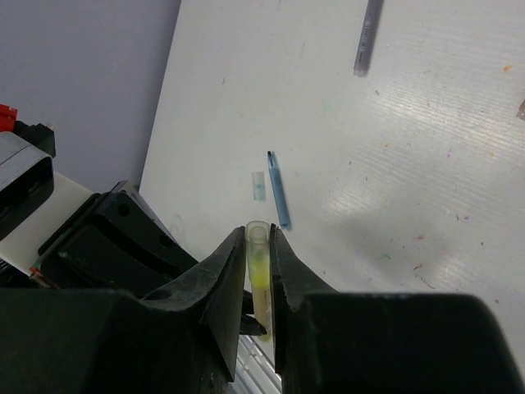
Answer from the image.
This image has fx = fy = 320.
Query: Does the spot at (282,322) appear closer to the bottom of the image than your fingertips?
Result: Yes.
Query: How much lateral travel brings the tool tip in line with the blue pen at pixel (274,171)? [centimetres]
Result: From here, 1.1 centimetres right.
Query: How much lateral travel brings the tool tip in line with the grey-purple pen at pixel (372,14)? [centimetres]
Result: From here, 10.9 centimetres right.
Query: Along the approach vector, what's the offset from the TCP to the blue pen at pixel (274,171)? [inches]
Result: Approximately 8.4 inches.
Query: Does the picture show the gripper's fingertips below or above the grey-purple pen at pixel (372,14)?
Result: The gripper's fingertips appear below the grey-purple pen at pixel (372,14) in the picture.
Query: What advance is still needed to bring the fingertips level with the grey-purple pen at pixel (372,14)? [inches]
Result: Approx. 10.6 inches.
